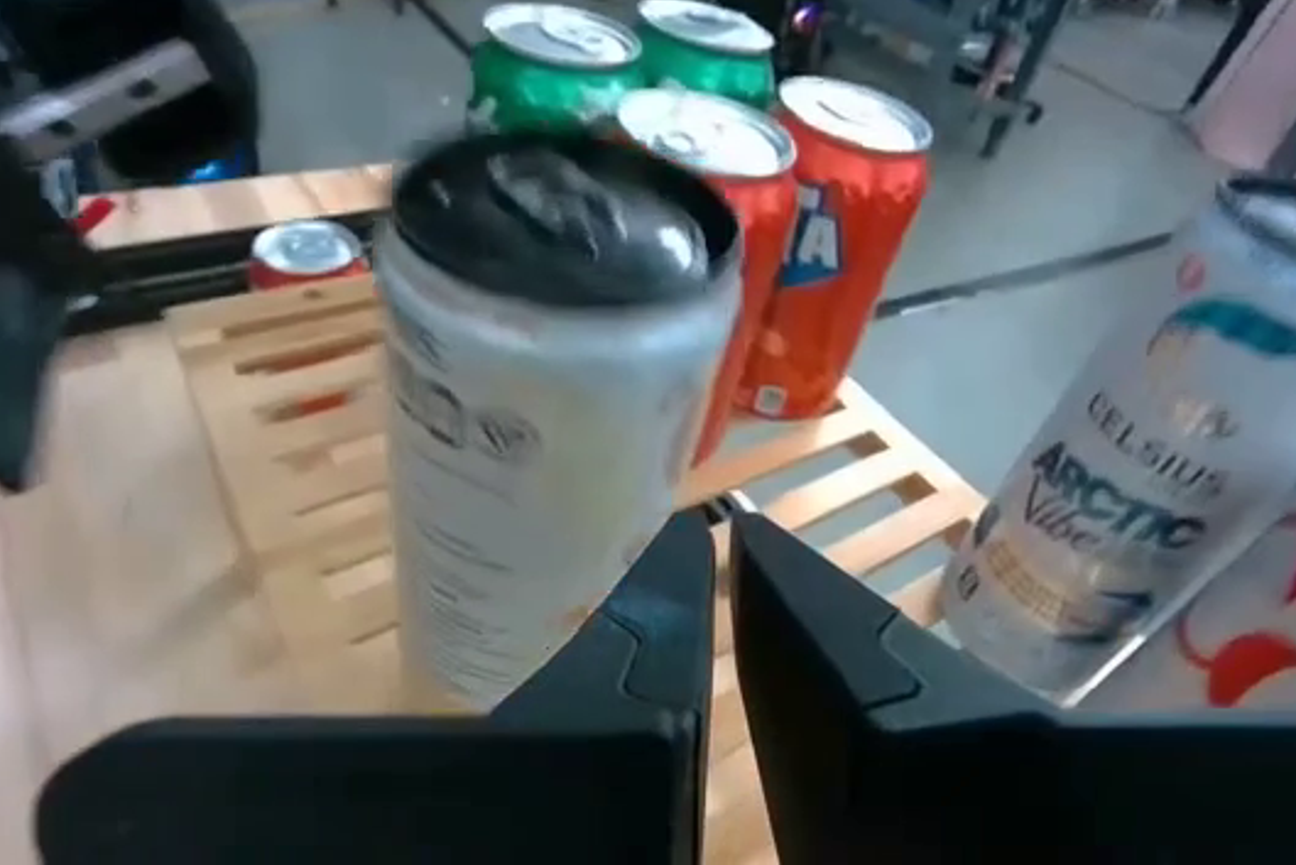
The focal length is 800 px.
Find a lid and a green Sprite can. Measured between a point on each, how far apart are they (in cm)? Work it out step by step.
Lid: pixel (858, 116), depth ~ 27.0 cm
Green Sprite can: pixel (554, 60), depth ~ 25.6 cm
Gap in the image plane ~ 10.2 cm
Depth gap = 27.0 - 25.6 = 1.4 cm
Straight-line distance = sqrt(gap in the image plane**2 + depth gap**2) = sqrt(10.2**2 + 1.4**2) = 10.3 cm
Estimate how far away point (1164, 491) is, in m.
0.195
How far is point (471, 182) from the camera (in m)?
0.124
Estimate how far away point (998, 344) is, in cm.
231.7
